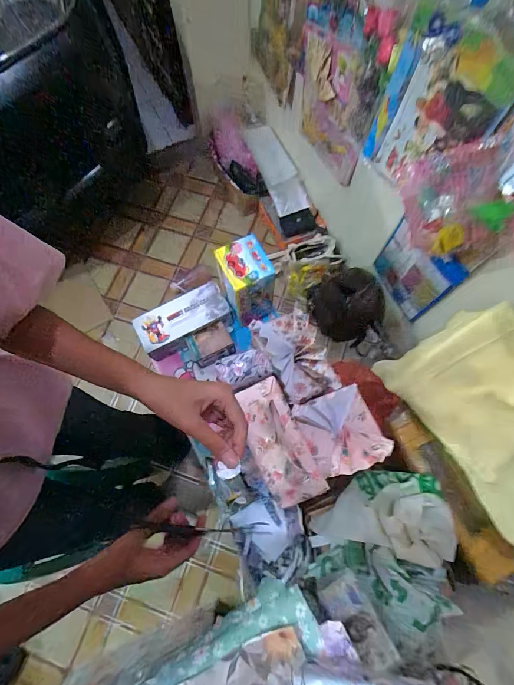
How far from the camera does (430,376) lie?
658mm

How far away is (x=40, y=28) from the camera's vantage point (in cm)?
84.8

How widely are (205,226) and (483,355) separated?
122.3 centimetres

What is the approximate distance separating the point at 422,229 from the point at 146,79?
1349 millimetres

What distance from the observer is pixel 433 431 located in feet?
2.193

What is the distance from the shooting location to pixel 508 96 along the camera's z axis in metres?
0.581

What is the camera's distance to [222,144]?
136.5cm

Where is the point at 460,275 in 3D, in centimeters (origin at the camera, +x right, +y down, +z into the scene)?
(50.9, -16.8, 82.9)

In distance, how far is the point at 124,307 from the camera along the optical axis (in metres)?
1.418

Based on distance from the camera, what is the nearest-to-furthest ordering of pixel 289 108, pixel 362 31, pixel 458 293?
pixel 362 31 < pixel 458 293 < pixel 289 108

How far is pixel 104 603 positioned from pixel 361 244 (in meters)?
1.511

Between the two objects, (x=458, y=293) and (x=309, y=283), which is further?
(x=309, y=283)

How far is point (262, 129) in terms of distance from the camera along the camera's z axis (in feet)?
4.467

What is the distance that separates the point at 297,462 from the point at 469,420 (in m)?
0.377

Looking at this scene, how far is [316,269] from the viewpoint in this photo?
1.293 metres

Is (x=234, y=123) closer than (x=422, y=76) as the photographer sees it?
No

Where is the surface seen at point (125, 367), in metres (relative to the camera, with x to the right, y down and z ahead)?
(-0.135, 0.025, 0.338)

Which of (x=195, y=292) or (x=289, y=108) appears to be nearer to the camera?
(x=195, y=292)

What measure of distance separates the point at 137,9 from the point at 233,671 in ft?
5.611

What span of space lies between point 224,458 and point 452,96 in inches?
30.33

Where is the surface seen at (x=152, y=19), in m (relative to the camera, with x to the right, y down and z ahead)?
(-0.359, -1.111, 1.143)

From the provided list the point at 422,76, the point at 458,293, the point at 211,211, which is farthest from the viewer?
the point at 211,211

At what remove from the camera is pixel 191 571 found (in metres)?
1.107
